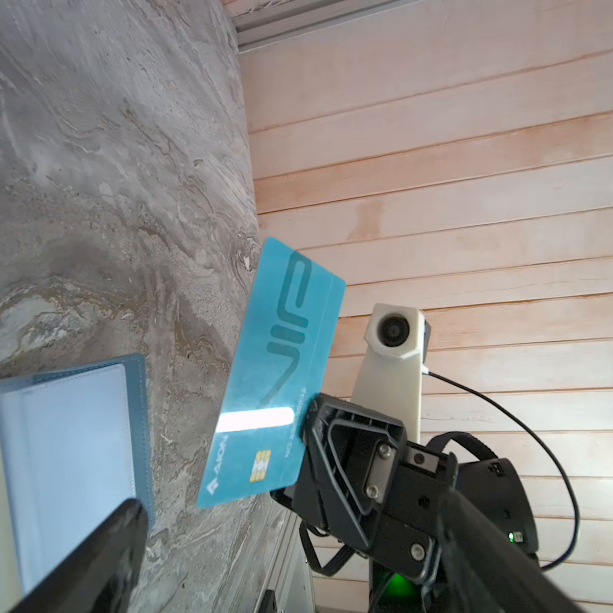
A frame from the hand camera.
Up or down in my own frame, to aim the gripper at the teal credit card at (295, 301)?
Move the gripper up.
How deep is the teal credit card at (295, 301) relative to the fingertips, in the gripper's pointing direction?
About 5.2 cm along the axis.
